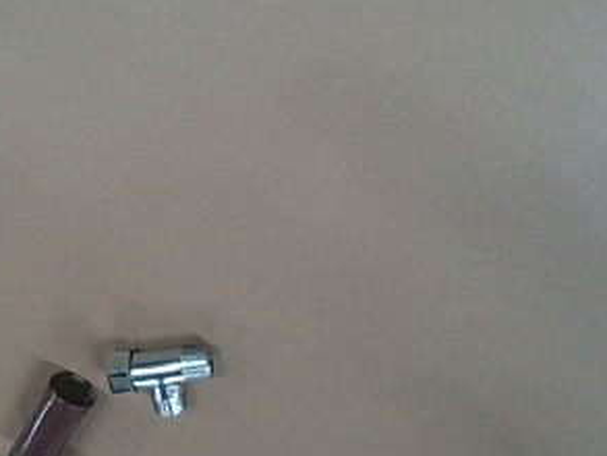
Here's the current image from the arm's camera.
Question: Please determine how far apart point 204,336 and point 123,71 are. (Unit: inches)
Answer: Approximately 6.0 inches.

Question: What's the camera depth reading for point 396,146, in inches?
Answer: Approximately 16.2 inches.

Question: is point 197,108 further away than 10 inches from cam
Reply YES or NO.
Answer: YES.

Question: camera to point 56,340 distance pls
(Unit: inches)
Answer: Approximately 17.7 inches.

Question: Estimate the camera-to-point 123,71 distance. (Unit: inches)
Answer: Approximately 15.8 inches.

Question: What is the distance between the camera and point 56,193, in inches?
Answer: Approximately 16.6 inches.

